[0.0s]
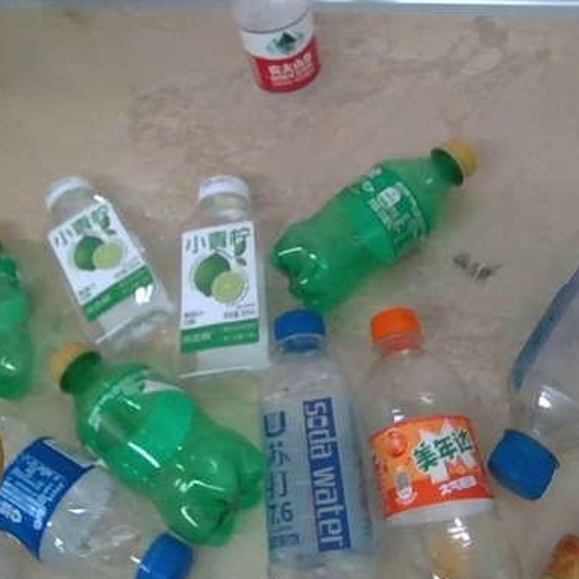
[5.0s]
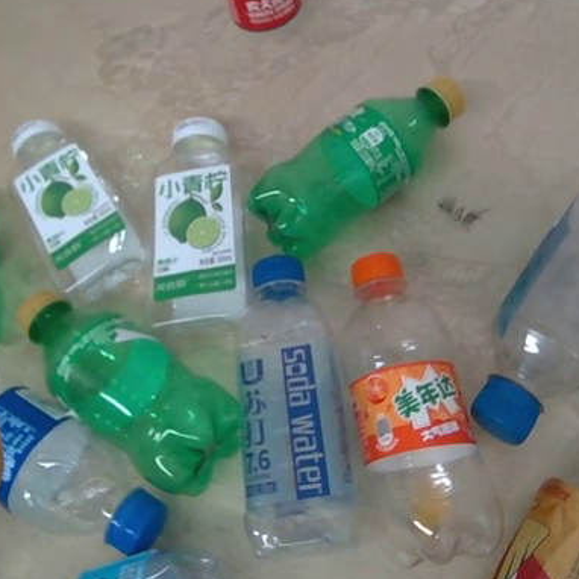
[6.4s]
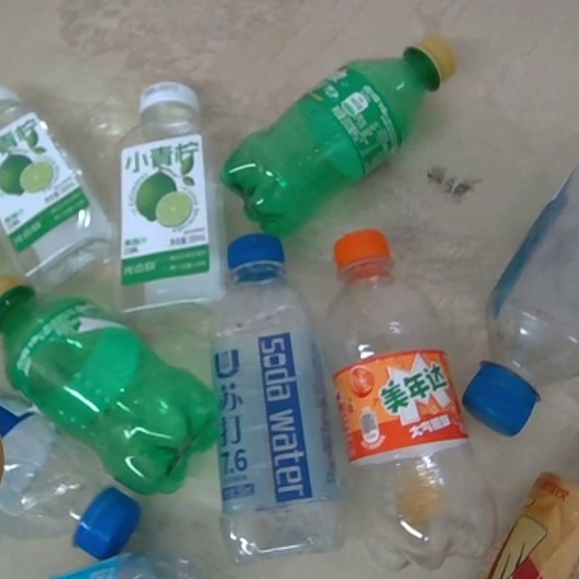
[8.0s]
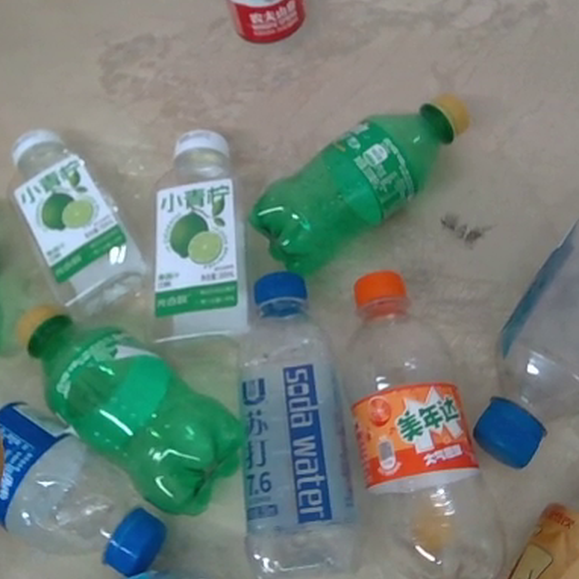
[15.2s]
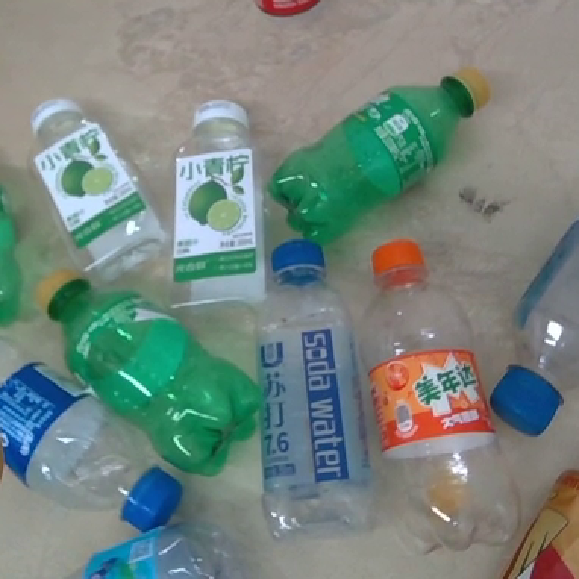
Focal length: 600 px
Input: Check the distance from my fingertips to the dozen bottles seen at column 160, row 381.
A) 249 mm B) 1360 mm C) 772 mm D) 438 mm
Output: A
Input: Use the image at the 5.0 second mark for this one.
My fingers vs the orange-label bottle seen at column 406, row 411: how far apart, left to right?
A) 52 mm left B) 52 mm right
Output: B
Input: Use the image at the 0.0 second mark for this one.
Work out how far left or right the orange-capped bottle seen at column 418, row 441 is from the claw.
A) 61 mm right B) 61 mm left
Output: A
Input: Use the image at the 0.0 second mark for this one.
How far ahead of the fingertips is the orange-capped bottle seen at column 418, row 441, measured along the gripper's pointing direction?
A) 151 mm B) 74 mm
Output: A
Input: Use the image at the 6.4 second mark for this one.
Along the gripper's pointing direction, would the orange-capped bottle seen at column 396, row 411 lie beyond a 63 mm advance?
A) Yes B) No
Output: A
